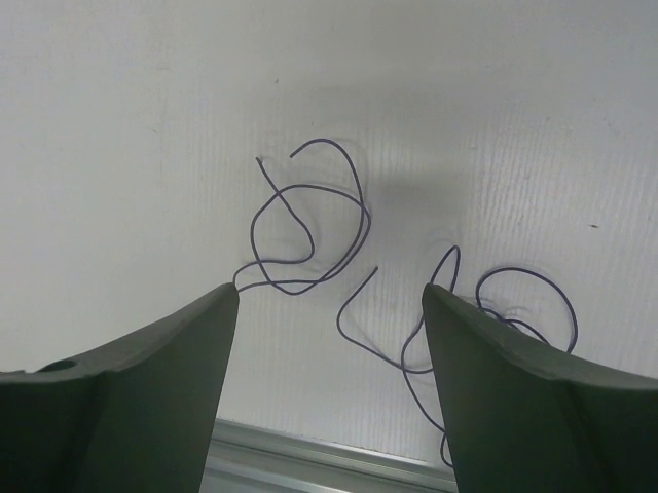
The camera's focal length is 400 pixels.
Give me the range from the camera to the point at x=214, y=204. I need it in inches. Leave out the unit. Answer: 11.4
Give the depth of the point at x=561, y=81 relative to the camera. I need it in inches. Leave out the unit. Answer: 8.8
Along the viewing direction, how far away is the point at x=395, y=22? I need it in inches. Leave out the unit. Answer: 9.4
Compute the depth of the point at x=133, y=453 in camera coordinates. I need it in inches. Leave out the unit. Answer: 2.9
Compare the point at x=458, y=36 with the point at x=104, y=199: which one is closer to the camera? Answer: point at x=458, y=36
